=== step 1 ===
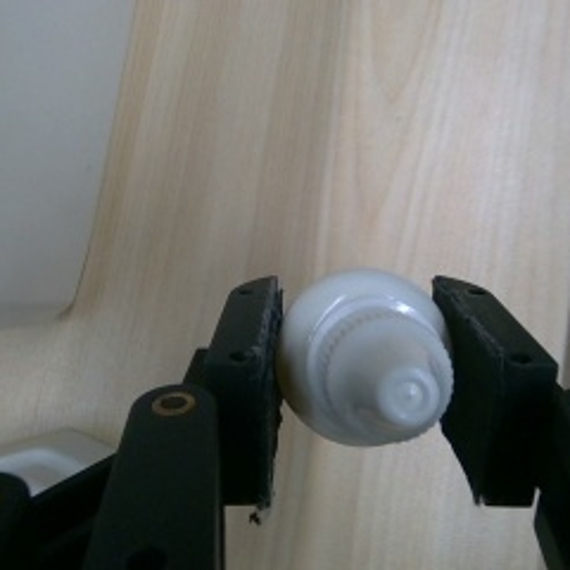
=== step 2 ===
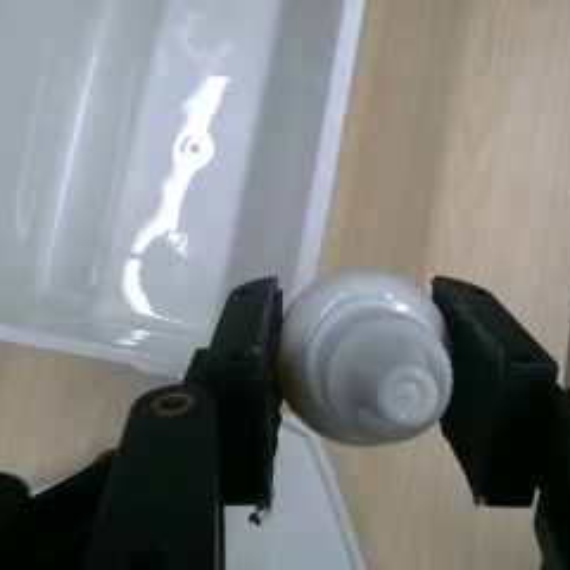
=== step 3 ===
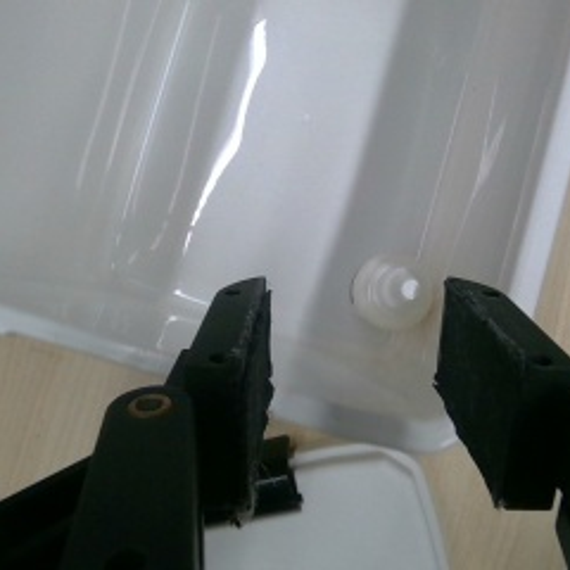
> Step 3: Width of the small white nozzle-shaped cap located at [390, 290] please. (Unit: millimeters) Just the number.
38
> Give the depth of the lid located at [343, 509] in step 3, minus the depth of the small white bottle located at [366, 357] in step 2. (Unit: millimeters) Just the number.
143
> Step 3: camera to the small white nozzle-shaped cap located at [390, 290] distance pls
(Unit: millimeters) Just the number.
237
